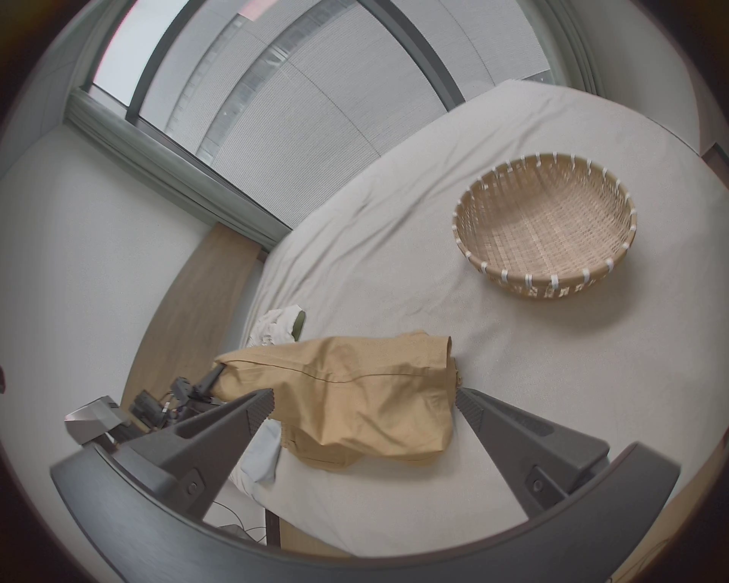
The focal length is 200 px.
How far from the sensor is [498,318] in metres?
0.249

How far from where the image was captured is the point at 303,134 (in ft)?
3.098

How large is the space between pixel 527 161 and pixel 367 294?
1.431 ft

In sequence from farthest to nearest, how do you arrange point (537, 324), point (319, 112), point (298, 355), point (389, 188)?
1. point (319, 112)
2. point (389, 188)
3. point (298, 355)
4. point (537, 324)

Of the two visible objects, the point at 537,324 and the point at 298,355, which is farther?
the point at 298,355

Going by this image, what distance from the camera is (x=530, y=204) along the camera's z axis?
0.280m

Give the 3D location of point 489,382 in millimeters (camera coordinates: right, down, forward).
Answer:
(168, 119, 220)

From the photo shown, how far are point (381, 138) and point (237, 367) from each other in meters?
1.289

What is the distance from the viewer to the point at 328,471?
301mm

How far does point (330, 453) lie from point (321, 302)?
407mm

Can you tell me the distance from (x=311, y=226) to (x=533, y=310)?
1.064 meters

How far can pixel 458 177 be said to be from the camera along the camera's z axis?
45.3 cm

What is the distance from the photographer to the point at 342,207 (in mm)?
900

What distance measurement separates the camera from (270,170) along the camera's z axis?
3.567 feet

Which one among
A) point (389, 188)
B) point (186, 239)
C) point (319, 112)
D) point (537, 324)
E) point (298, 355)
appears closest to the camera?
point (537, 324)

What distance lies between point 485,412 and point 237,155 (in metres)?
1.577

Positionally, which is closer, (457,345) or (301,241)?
(457,345)

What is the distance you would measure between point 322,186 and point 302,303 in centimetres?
90.5

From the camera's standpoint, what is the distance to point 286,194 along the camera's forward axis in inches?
48.21

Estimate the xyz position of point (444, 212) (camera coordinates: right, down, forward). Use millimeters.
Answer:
(190, -190, 430)

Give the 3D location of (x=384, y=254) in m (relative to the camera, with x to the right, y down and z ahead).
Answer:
(0.052, -0.097, 0.501)

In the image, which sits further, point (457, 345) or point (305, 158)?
point (305, 158)

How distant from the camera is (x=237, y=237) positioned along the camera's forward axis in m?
1.274
